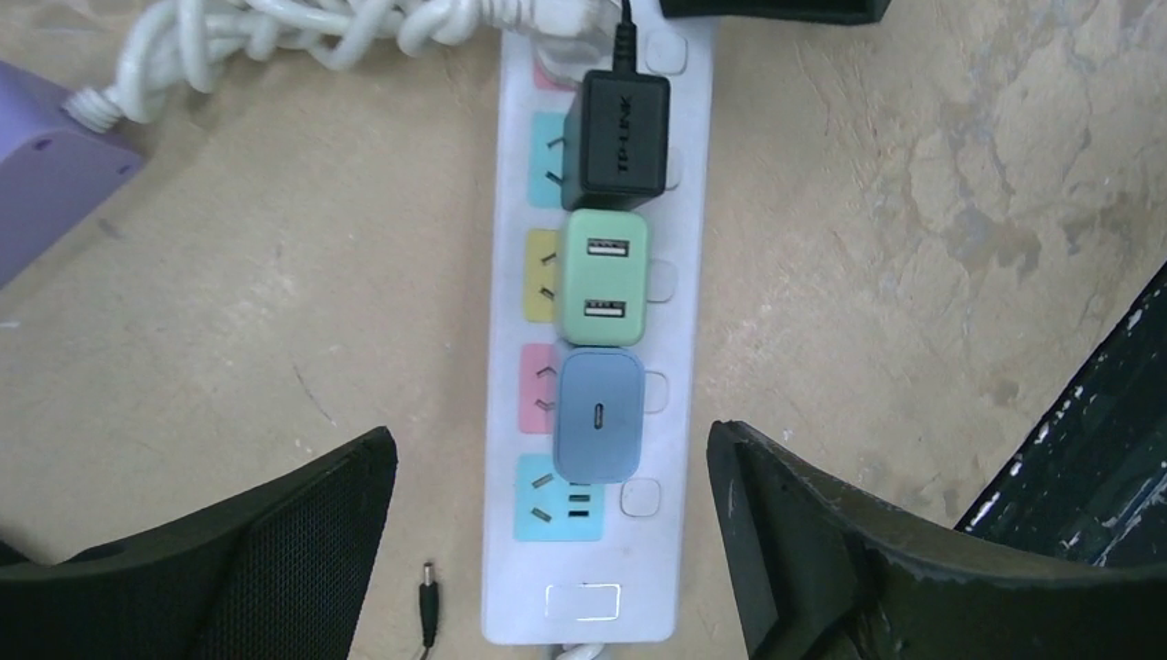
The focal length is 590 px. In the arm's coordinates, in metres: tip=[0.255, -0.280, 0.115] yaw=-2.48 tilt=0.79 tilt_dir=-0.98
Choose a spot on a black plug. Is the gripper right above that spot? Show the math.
Black plug: at (618, 116)
Going straight down, the gripper lands at: (558, 408)
Offset right in the picture ≈ 0.017 m
Offset up in the picture ≈ 0.085 m
Picture right, in the arm's axes = (cos(yaw), sin(yaw)) = (cos(-2.48), sin(-2.48)) = (-0.789, -0.614)
Picture up, in the arm's axes = (-sin(yaw), cos(yaw)) = (0.614, -0.789)
Move = offset right × picture right + offset up × picture up = 0.017 × (-0.789, -0.614) + 0.085 × (0.614, -0.789) = (0.039, -0.078) m
New position = tip + move = (0.255, -0.280) + (0.039, -0.078) = (0.294, -0.358) m
Length of the move = √(0.039² + (-0.078)²) = 0.087 m
Lined up (within 0.02 m)? 0.087 ≥ 0.02, so no
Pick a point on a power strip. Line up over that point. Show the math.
Power strip: at (581, 542)
Going straight down, the gripper lands at: (558, 408)
Offset right in the picture ≈ 0.010 m
Offset up in the picture ≈ -0.059 m
Picture right, in the arm's axes = (cos(yaw), sin(yaw)) = (cos(-2.48), sin(-2.48)) = (-0.789, -0.614)
Picture up, in the arm's axes = (-sin(yaw), cos(yaw)) = (0.614, -0.789)
Move = offset right × picture right + offset up × picture up = 0.010 × (-0.789, -0.614) + (-0.059) × (0.614, -0.789) = (-0.044, 0.040) m
New position = tip + move = (0.255, -0.280) + (-0.044, 0.040) = (0.211, -0.240) m
Length of the move = √((-0.044)² + 0.040²) = 0.059 m
Already lined up (within 0.02 m)? 0.059 ≥ 0.02, so no
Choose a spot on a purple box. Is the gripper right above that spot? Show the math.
Purple box: at (66, 165)
Going straight down, the gripper lands at: (558, 408)
Offset right in the picture ≈ -0.165 m
Offset up in the picture ≈ 0.078 m
Picture right, in the arm's axes = (cos(yaw), sin(yaw)) = (cos(-2.48), sin(-2.48)) = (-0.789, -0.614)
Picture up, in the arm's axes = (-sin(yaw), cos(yaw)) = (0.614, -0.789)
Move = offset right × picture right + offset up × picture up = -0.165 × (-0.789, -0.614) + 0.078 × (0.614, -0.789) = (0.178, 0.040) m
New position = tip + move = (0.255, -0.280) + (0.178, 0.040) = (0.433, -0.240) m
Length of the move = √(0.178² + 0.040²) = 0.182 m
Lined up (within 0.02 m)? 0.182 ≥ 0.02, so no
